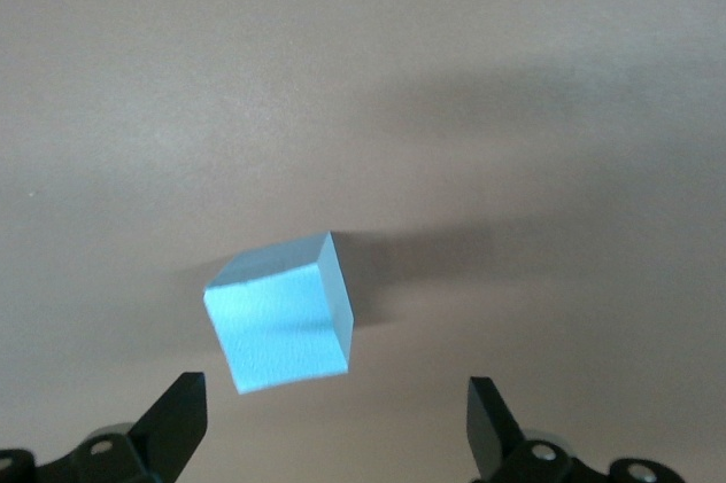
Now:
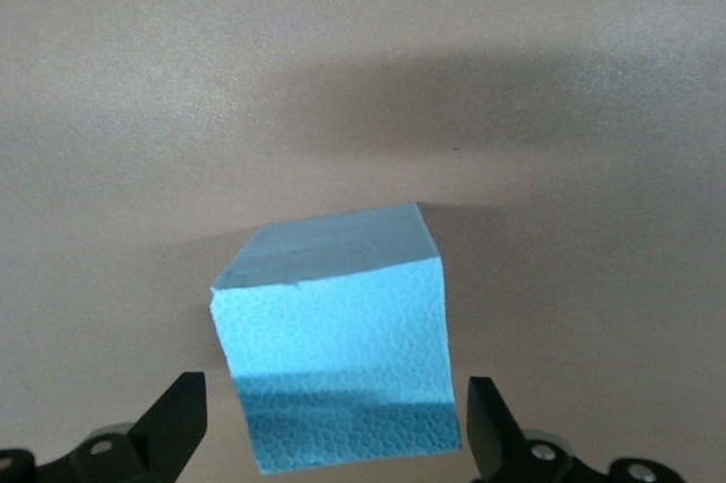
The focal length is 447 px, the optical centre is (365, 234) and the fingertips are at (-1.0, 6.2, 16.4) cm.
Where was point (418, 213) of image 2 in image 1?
[329, 238]
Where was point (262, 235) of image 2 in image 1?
[234, 258]
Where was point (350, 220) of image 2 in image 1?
[288, 245]
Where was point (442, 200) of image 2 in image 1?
[346, 228]
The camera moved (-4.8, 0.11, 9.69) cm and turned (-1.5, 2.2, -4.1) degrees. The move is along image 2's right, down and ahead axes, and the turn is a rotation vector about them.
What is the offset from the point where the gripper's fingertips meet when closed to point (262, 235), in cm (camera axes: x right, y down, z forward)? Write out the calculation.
In image 1: (234, 258)
Lens distortion: small
Without the rotation = (234, 258) rotated by (1.5, -2.2, 4.1) degrees = (214, 236)
Disparity in x = 214 − 262 = -48 px
Pixels from centre = 214 − 365 = -151 px
Depth = (focal length × move right − pixels from centre × move ahead) / disparity = (447 × (-4.8) − (-151) × 9.69) / (-48) = (-2145.6 − (-1463.19)) / (-48) = -682.41 / (-48) = 14.2 cm
Right of the camera = (x − centre x) × depth / focal length = (262 − 365) × 14.2 / 447 = -3.3 cm
Down from the camera = (y − centre y) × depth / focal length = (235 − 234) × 14.2 / 447 = 0.0 cm
From the fingertips = (right, down, depth) − fingertips = (-3.3, 0.0, 14.2) − (-1.0, 6.2, 16.4) = (-2.3, -6.2, -2.2) cm
Between the fingers? no
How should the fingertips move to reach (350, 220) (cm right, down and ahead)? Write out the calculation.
In image 1: (288, 245)
Lens distortion: small
Without the rotation = (288, 245) rotated by (1.5, -2.2, 4.1) degrees = (270, 227)
Disparity in x = 270 − 350 = -80 px
Pixels from centre = 270 − 365 = -95 px
Depth = (focal length × move right − pixels from centre × move ahead) / disparity = (447 × (-4.8) − (-95) × 9.69) / (-80) = (-2145.6 − (-920.55)) / (-80) = -1225.05 / (-80) = 15.3 cm
Right of the camera = (x − centre x) × depth / focal length = (350 − 365) × 15.3 / 447 = -0.5 cm
Down from the camera = (y − centre y) × depth / focal length = (220 − 234) × 15.3 / 447 = -0.5 cm
From the fingertips = (right, down, depth) − fingertips = (-0.5, -0.5, 15.3) − (-1.0, 6.2, 16.4) = (0.5, -6.7, -1.1) cm
Between the fingers? no
